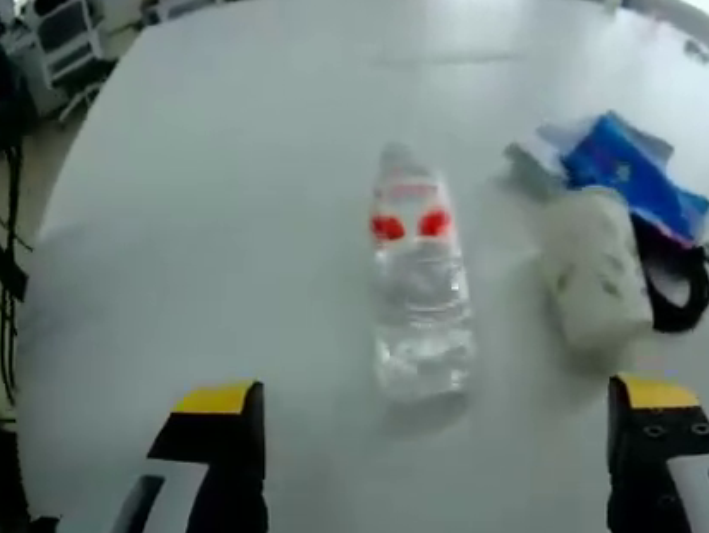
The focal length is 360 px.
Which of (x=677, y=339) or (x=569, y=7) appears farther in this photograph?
(x=569, y=7)

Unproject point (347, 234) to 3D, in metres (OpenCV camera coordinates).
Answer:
(-0.005, -0.022, 0.257)

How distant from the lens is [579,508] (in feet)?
0.448

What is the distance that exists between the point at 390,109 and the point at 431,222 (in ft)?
0.727

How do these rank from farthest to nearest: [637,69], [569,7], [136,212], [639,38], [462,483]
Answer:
[569,7] > [639,38] > [637,69] > [136,212] > [462,483]

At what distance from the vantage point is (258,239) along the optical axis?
0.844 ft

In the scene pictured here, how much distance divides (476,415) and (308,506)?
10.2cm

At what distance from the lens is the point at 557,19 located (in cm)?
64.6

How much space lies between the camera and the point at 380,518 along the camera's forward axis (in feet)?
0.492

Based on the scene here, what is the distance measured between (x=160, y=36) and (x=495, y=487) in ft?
3.017

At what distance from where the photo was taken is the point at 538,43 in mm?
510

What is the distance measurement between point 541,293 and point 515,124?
21.1 cm

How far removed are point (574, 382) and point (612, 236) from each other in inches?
3.52

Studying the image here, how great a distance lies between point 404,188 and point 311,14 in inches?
24.16

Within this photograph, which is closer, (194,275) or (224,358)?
(224,358)

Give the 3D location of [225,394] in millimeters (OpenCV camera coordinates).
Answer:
(-42, 41, 106)

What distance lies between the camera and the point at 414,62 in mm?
432

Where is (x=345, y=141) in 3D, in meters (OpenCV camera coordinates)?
(-0.010, -0.114, 0.323)

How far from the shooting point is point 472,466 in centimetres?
16.1

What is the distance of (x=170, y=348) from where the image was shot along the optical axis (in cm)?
20.9

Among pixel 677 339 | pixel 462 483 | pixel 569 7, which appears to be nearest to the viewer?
pixel 462 483

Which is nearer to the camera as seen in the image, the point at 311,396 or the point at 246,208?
the point at 311,396

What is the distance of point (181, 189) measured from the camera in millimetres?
295
